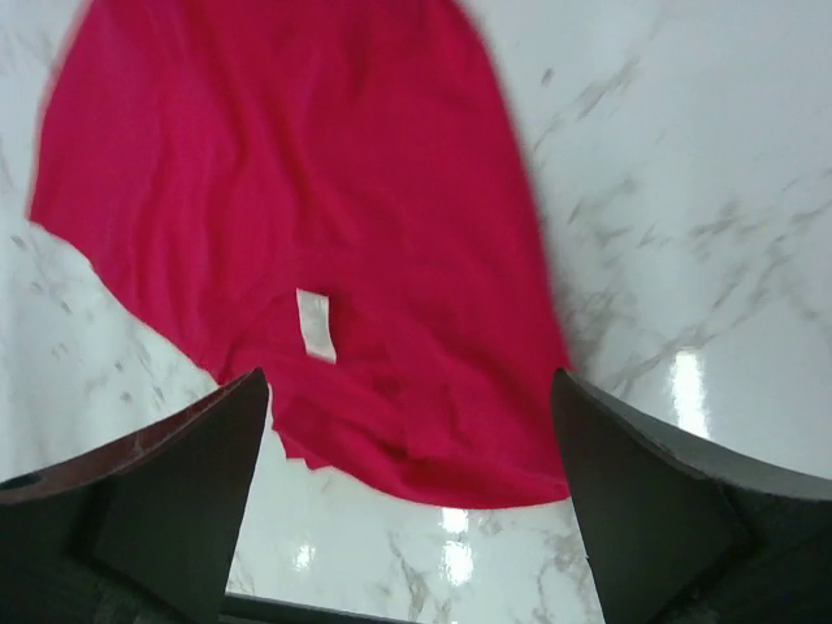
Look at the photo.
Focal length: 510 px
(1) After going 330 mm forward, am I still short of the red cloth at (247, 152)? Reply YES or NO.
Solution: NO.
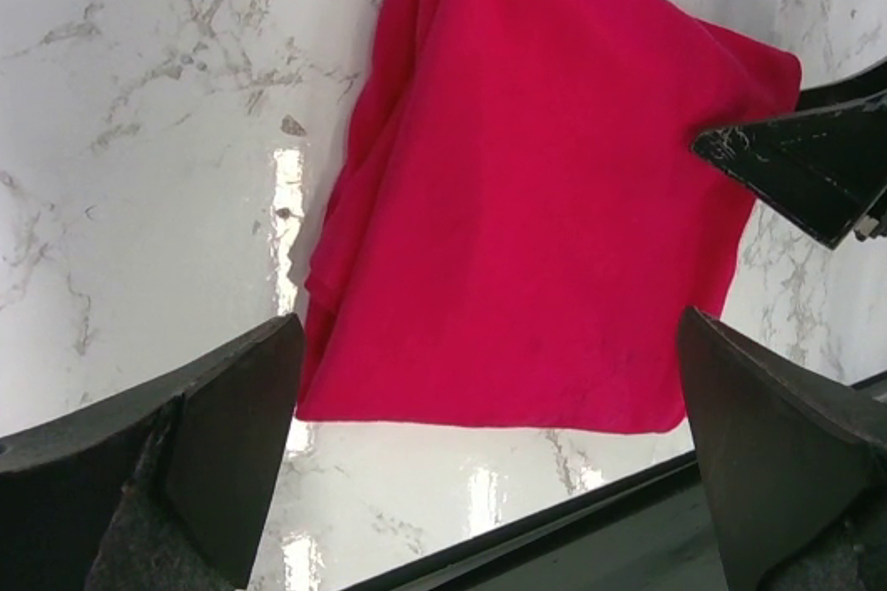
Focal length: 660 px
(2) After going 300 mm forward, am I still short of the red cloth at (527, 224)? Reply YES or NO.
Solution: NO.
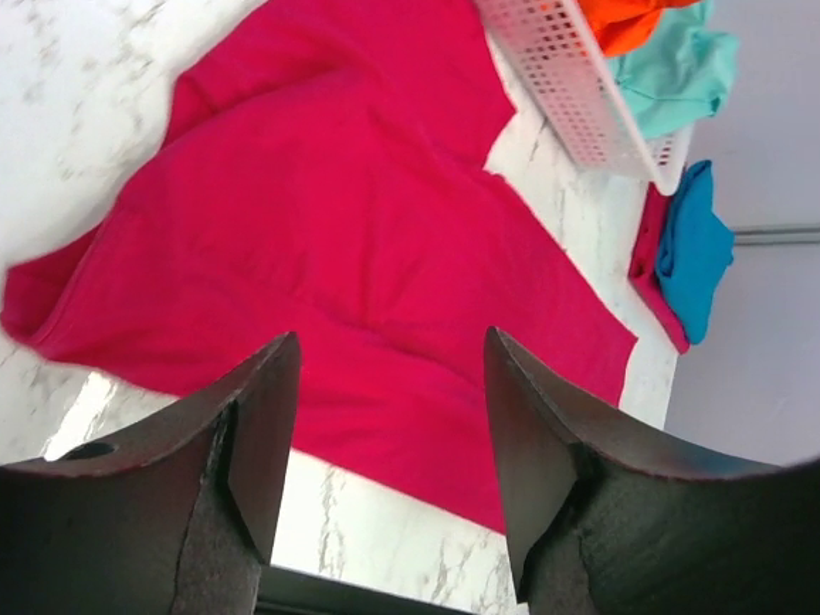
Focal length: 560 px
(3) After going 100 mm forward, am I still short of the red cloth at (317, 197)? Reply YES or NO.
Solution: YES.
